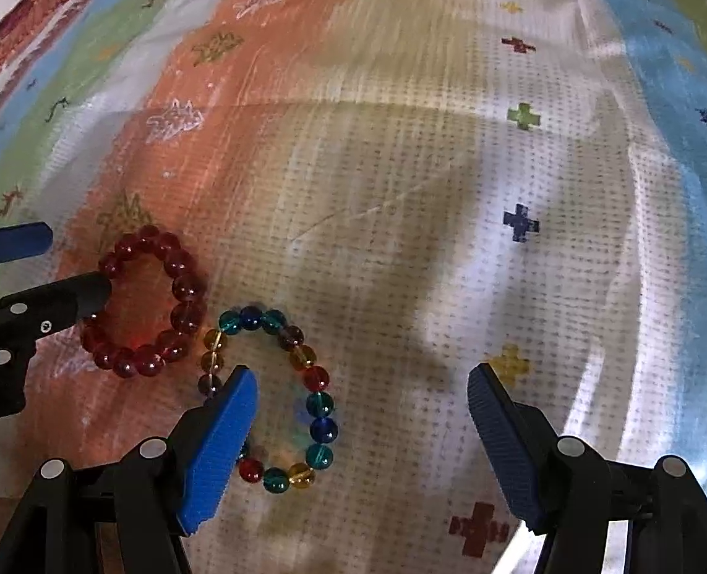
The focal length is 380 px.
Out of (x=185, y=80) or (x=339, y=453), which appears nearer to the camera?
(x=339, y=453)

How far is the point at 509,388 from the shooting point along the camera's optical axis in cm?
11.8

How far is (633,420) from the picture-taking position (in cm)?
10.6

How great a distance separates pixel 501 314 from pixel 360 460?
0.07 metres

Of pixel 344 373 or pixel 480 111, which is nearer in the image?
pixel 344 373

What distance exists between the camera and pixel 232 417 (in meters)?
0.10

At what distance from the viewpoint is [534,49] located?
167 millimetres

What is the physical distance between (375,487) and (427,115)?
15.3cm

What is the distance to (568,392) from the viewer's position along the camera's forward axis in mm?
113

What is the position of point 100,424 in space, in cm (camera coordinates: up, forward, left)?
(-6.1, 13.3, 11.2)

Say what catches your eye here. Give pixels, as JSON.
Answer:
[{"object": "multicoloured bead bracelet", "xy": [272, 400]}]

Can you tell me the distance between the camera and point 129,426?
0.434ft

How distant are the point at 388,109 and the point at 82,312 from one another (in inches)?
6.26

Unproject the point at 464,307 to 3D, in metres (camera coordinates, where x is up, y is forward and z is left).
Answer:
(-0.007, 0.130, -0.039)

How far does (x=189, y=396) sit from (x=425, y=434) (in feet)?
0.30

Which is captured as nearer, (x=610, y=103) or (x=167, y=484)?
(x=167, y=484)

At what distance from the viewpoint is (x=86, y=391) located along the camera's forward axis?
0.457ft

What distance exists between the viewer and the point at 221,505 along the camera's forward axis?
0.388ft
